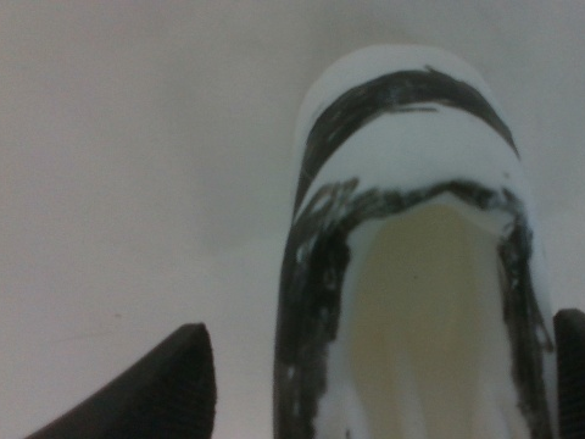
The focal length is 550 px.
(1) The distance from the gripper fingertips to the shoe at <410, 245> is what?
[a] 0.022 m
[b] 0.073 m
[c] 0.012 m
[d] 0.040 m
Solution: d
